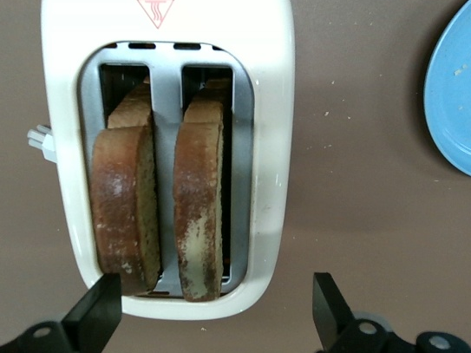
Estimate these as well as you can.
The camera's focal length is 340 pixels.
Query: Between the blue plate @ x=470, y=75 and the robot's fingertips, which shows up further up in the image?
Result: In the image, the blue plate @ x=470, y=75 appears further up.
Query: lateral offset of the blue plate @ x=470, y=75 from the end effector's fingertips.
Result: Probably 0.225 m to the right.
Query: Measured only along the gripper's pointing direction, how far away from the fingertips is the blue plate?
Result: That'd be 0.157 m.
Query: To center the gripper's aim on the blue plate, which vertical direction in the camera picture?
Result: Needs to go up.
